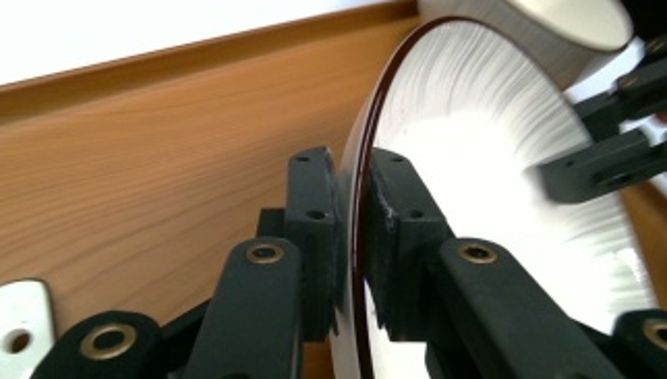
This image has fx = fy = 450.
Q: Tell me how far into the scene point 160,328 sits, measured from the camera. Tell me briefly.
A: I'd estimate 63 millimetres.
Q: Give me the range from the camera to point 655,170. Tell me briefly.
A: Point 655,170 sits about 173 millimetres away.
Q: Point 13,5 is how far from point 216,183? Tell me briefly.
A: Roughly 118 millimetres in a straight line.
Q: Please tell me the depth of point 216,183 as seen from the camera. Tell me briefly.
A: It's about 171 millimetres away.
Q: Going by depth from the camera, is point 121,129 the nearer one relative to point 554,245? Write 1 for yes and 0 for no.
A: 1
